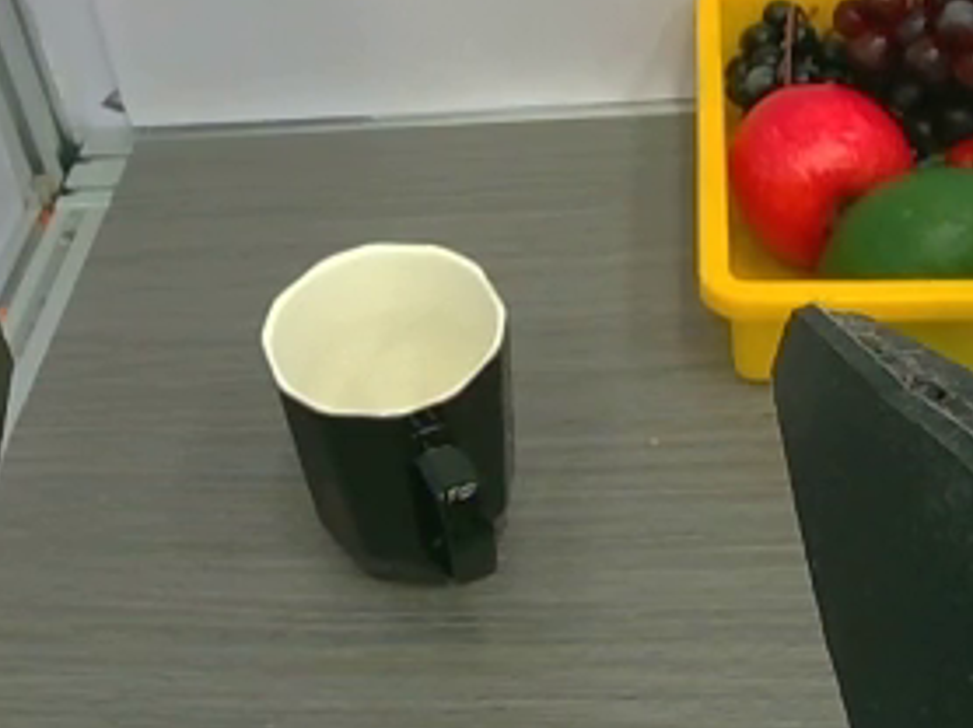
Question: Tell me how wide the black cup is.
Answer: 2.9 in

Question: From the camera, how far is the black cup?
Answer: 20.1 in

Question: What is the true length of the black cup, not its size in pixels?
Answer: 4.7 in

